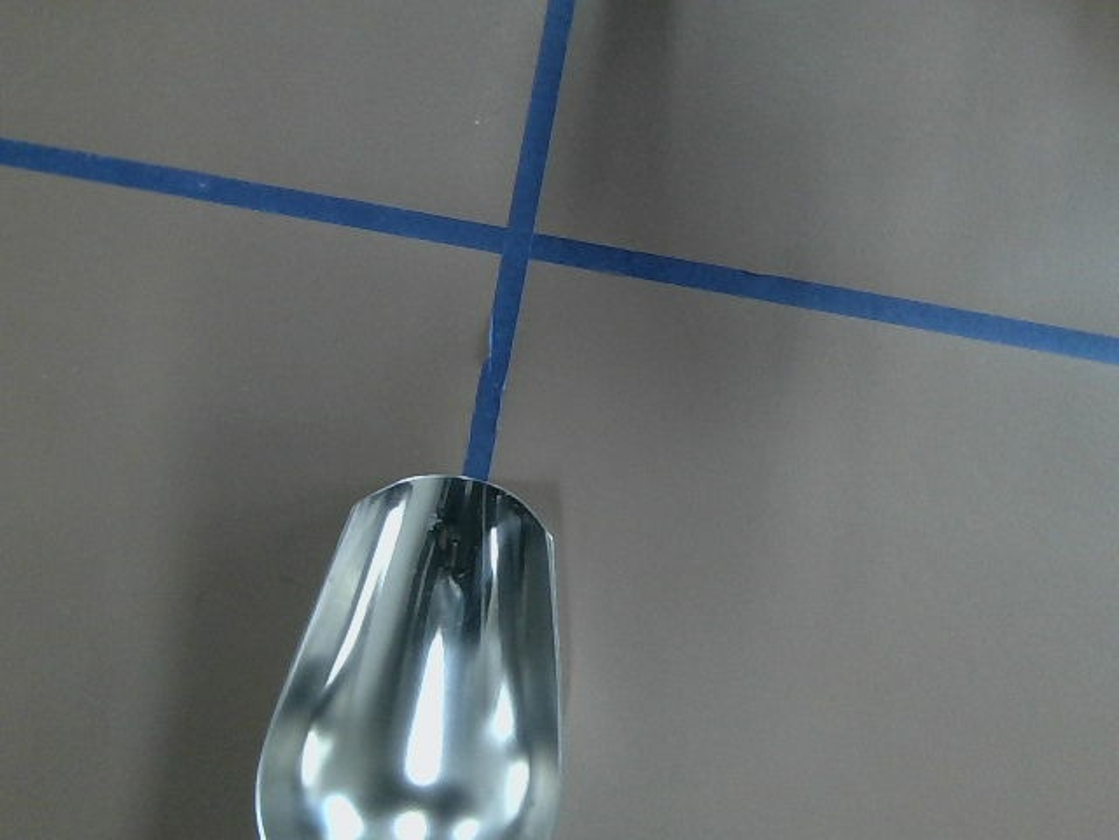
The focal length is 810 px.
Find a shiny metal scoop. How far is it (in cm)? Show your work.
Position in the image: (413, 730)
Edge pixels: (296, 658), (556, 658)
Size in pixels = 556 - 296 = 260 px
True size: about 8.9 cm
Depth = focal length * true size / size in pixels = 810 * 8.9 / 260 = 27.7 cm
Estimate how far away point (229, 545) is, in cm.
29.9
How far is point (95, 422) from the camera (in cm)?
29.8
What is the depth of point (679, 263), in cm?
30.3
